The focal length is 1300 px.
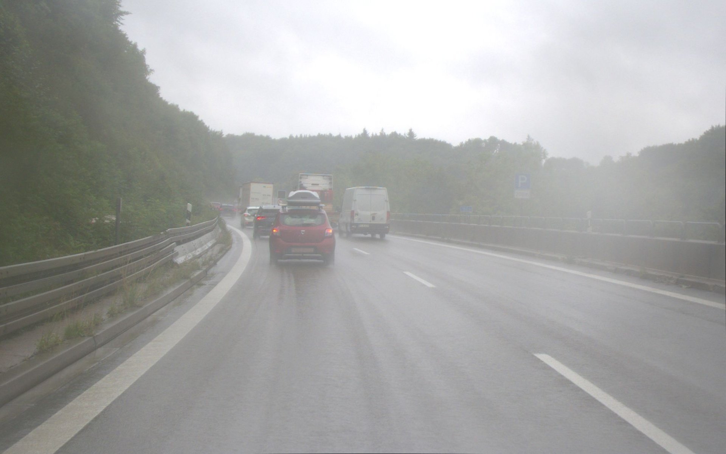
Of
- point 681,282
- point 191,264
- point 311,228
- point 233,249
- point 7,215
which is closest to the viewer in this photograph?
point 7,215

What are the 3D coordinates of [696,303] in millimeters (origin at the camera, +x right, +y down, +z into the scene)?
(5531, 1325, 21319)

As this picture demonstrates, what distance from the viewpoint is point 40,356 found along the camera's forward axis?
479 inches

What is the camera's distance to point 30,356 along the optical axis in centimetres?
1208

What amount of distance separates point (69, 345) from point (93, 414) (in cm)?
336

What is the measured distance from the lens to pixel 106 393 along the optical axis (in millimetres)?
10594

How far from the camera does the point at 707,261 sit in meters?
26.6

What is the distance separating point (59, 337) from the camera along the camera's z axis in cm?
1236

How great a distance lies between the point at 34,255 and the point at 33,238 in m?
0.23

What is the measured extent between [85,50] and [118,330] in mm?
56489

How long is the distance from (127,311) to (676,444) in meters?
9.34

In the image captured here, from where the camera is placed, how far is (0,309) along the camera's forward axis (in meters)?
12.5

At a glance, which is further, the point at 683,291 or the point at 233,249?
the point at 233,249

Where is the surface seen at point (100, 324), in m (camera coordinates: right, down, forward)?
(-2.91, 1.13, 14.46)

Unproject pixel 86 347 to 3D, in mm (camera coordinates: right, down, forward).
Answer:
(-2884, 1307, 13625)

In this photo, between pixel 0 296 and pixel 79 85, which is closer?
pixel 0 296

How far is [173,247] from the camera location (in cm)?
2752

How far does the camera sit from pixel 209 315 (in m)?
17.9

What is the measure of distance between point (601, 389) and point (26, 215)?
9.70 m

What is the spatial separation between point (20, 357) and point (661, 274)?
18.8 metres

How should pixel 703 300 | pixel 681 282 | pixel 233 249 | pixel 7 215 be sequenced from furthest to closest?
pixel 233 249 > pixel 681 282 > pixel 703 300 > pixel 7 215

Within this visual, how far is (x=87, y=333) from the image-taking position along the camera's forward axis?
13.6 meters

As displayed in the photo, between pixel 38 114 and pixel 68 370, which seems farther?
pixel 38 114
